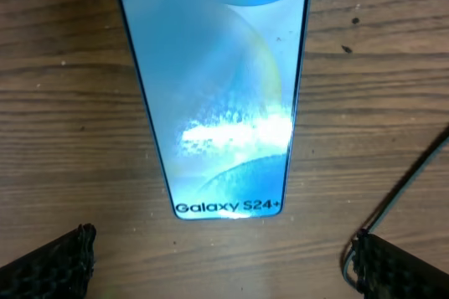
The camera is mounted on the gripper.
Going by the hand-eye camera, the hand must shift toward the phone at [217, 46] up.
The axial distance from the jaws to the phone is 0.053 meters.
